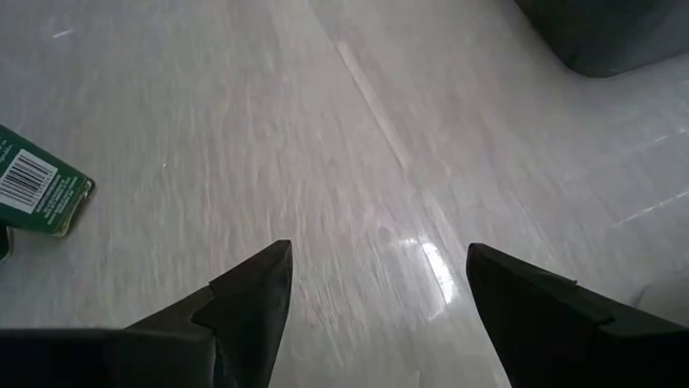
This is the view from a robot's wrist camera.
### In this photo, does the spot at <227, 104> lie less than 20cm from the point the shot was taken from?
No

### Quick one: depth of the spot at <387, 96>?
24.5cm

### Between the spot at <96, 190> and the spot at <368, 179>, how far is it?
18.4cm

### What's the distance to the spot at <96, 190> from the camera position?
23.4cm

### distance camera the spot at <368, 179>
22.0cm

